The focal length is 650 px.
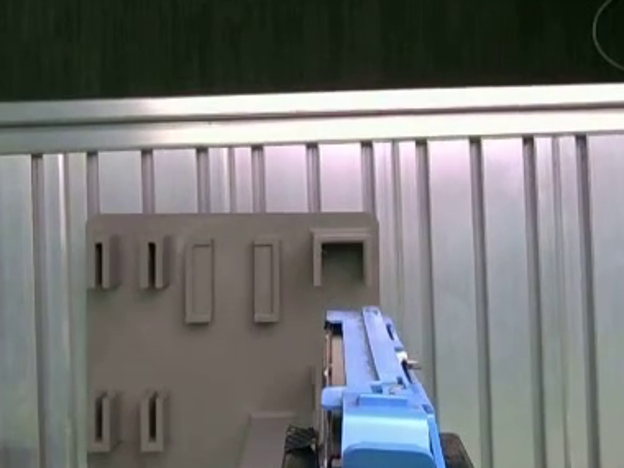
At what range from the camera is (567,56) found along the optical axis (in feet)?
4.171

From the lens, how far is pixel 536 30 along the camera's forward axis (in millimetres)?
1267

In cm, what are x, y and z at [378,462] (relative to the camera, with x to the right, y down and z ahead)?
(1.2, 4.0, 11.6)

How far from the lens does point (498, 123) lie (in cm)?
46.9

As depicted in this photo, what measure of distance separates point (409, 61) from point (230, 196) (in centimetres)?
89.5

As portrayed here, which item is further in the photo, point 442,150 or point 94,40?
point 94,40

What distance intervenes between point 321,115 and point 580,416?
29.3cm

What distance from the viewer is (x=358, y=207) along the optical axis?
472 mm

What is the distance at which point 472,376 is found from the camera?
0.481 meters

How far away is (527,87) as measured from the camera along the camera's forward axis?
0.465m

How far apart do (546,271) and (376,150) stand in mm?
154

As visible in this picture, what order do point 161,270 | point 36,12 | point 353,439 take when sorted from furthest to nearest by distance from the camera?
point 36,12 → point 161,270 → point 353,439

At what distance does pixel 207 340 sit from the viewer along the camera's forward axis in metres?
0.466

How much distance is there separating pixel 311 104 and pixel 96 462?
29.2 cm

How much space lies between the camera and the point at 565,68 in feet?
4.176

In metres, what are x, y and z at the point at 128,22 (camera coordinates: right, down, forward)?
(-0.361, -0.419, 1.263)

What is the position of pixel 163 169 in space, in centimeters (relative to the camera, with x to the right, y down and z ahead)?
(-10.7, -4.7, 47.0)

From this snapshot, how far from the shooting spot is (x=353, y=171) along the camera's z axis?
1.545 feet

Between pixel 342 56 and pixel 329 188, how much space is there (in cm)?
85.9

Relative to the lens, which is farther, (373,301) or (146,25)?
(146,25)

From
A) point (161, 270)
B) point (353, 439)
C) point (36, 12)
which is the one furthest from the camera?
point (36, 12)

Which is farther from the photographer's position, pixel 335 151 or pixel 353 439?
pixel 335 151

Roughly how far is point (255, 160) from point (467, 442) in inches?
10.16
